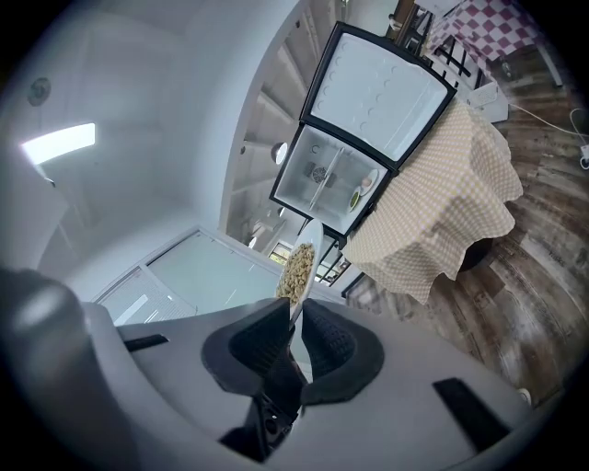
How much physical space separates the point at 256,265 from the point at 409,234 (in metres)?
1.762

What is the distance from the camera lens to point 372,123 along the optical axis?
15.44 inches

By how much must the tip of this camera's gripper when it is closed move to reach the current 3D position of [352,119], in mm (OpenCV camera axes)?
(221, -469, 301)

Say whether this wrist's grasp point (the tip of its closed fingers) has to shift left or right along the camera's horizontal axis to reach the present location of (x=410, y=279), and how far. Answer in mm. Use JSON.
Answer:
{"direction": "right", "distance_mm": 440}

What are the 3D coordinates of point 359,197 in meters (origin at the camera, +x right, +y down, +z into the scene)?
(0.333, -0.179, 0.668)

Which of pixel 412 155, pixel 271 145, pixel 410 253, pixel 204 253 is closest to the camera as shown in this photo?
pixel 410 253

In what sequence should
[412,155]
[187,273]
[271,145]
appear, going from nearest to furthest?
[412,155] → [187,273] → [271,145]

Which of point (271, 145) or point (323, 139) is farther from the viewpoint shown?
point (271, 145)

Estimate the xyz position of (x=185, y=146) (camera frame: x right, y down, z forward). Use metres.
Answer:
(-1.614, -1.264, 1.552)

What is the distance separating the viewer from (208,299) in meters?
1.205

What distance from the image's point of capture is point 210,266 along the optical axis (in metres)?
1.508

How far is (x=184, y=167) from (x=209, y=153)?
63.4cm

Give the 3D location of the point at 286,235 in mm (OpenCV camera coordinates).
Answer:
(-289, 137, 4971)

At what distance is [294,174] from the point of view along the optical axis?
796mm

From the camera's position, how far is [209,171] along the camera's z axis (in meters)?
1.635

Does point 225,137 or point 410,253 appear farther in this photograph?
point 225,137

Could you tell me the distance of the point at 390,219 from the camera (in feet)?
1.496

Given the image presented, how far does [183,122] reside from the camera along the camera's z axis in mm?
1374

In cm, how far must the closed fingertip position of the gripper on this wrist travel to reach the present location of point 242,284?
163.0

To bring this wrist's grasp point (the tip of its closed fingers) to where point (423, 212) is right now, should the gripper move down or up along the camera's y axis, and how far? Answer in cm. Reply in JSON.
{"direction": "up", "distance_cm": 10.7}

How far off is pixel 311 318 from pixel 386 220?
530mm

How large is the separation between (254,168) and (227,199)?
311.8cm

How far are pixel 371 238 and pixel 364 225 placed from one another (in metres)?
0.125

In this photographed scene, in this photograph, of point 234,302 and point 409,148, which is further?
point 234,302

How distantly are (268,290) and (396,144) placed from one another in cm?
172.4

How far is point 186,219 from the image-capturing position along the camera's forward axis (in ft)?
6.071

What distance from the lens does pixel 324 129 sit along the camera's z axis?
0.480 metres
